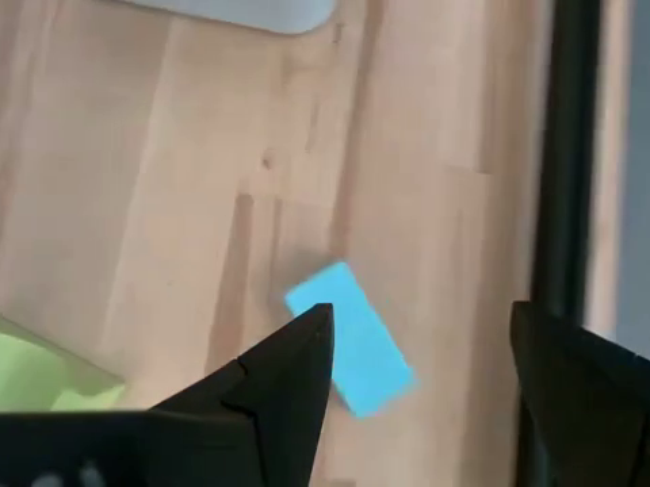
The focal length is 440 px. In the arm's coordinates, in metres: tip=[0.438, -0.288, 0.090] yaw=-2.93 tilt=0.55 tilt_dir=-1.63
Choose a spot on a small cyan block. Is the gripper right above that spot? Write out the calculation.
Small cyan block: pixel (350, 342)
Where the gripper would land: (381, 318)
Error right in the image ~ -0.013 m
Error up in the image ~ -0.009 m
Image right, in the arm's axes = (cos(yaw), sin(yaw)) = (cos(-2.93), sin(-2.93)) = (-0.978, -0.210)
Image up, in the arm's axes = (-sin(yaw), cos(yaw)) = (0.210, -0.978)
Move = error right * image right + error up * image up = -0.013 * (-0.978, -0.210) + (-0.009) * (0.210, -0.978) = (0.011, 0.012) m
New position = tip + move = (0.438, -0.288) + (0.011, 0.012) = (0.449, -0.276) m
Length of the move = sqrt(0.011**2 + 0.012**2) = 0.016 m
Lined up (within 0.02 m)? 0.016 < 0.02, so yes
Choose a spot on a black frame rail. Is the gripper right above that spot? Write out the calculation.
Black frame rail: pixel (570, 161)
Where the gripper would land: (381, 318)
Error right in the image ~ 0.092 m
Error up in the image ~ 0.074 m
Image right, in the arm's axes = (cos(yaw), sin(yaw)) = (cos(-2.93), sin(-2.93)) = (-0.978, -0.210)
Image up, in the arm's axes = (-sin(yaw), cos(yaw)) = (0.210, -0.978)
Move = error right * image right + error up * image up = 0.092 * (-0.978, -0.210) + 0.074 * (0.210, -0.978) = (-0.074, -0.092) m
New position = tip + move = (0.438, -0.288) + (-0.074, -0.092) = (0.364, -0.380) m
Length of the move = sqrt((-0.074)**2 + (-0.092)**2) = 0.118 m
Lined up (within 0.02 m)? 0.118 >= 0.02, so no
